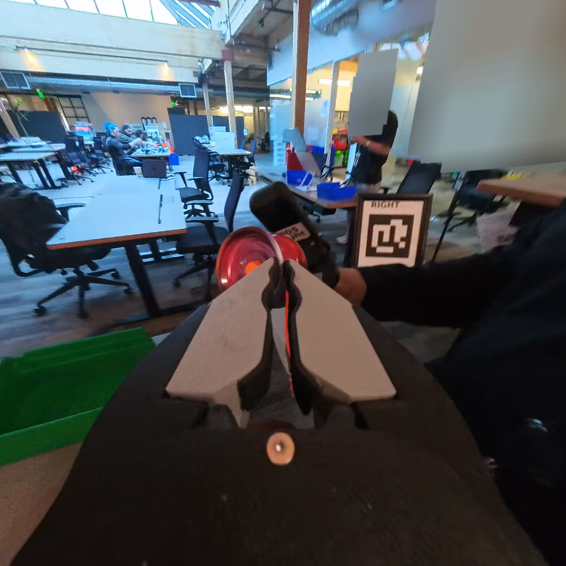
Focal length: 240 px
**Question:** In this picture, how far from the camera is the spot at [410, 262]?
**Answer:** From where the picture was taken, the spot at [410, 262] is about 85.0 centimetres away.

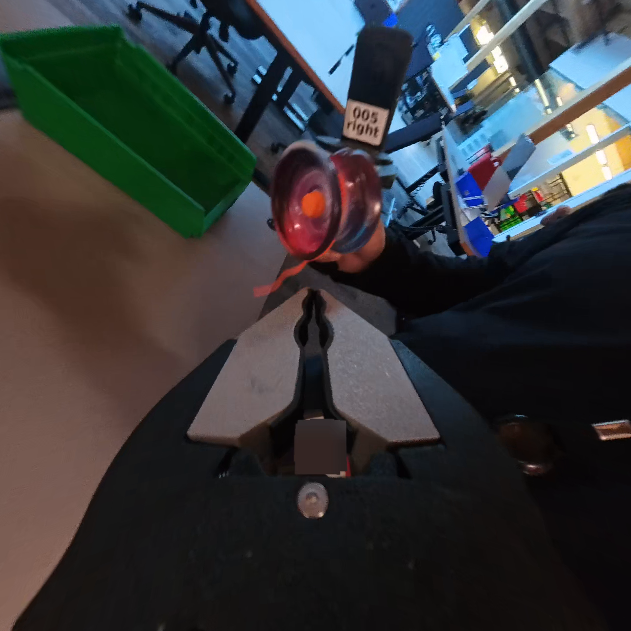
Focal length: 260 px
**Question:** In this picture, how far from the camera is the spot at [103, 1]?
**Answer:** From where the picture was taken, the spot at [103, 1] is about 151.2 centimetres away.

